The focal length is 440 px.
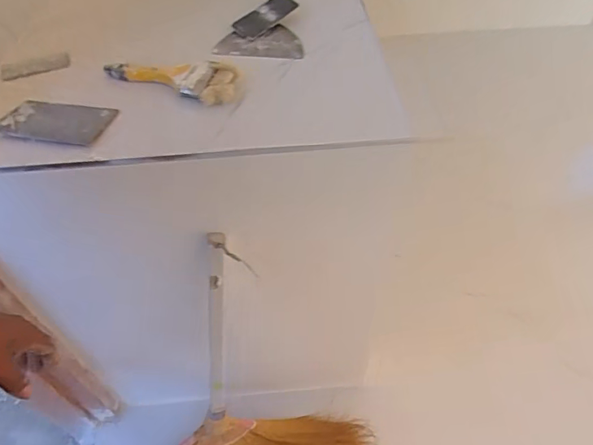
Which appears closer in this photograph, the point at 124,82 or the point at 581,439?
the point at 124,82

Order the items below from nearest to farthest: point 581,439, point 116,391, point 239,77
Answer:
point 239,77
point 116,391
point 581,439

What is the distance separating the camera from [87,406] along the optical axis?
1.04 metres

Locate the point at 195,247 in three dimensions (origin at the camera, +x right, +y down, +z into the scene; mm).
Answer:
(-172, 41, 752)

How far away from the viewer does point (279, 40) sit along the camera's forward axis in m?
0.69

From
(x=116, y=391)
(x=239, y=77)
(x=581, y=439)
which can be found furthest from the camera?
(x=581, y=439)

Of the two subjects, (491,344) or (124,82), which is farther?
(491,344)

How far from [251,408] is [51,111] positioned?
3.244 feet

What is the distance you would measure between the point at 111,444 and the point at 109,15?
1.08m

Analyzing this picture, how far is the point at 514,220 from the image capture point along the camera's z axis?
143.0 cm

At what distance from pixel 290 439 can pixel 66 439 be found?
58.5 centimetres

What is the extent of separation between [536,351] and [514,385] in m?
0.13

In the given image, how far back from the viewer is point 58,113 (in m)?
0.58

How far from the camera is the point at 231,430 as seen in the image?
1016mm

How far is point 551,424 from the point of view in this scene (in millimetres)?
1299

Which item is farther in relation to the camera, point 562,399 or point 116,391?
point 562,399

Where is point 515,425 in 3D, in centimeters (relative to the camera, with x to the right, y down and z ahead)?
(65.6, 60.1, 134.4)

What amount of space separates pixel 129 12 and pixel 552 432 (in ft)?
5.32

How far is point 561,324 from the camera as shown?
130.7cm

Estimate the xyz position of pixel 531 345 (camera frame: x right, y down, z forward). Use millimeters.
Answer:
(710, 366, 1342)

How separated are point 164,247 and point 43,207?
19.4cm

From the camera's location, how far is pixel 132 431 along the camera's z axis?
1.18 metres

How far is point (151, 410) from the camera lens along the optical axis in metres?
1.18
